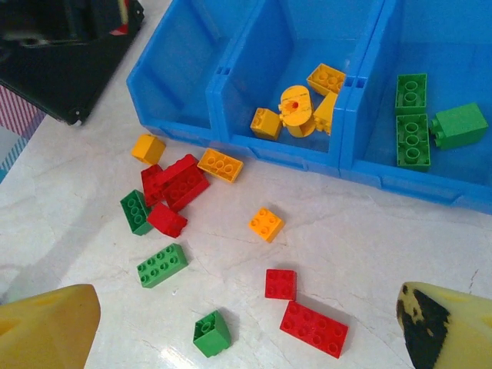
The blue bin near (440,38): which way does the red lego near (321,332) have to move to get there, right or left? right
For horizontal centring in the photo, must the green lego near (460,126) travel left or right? left
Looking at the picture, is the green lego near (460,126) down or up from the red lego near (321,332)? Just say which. up
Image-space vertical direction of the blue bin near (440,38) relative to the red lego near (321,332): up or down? up
